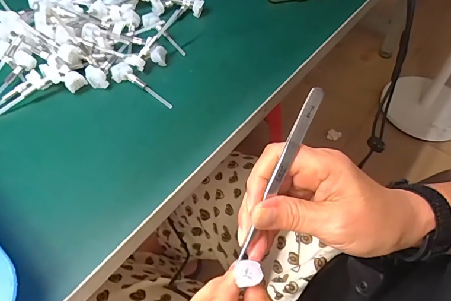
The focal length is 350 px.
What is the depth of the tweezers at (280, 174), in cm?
23.6
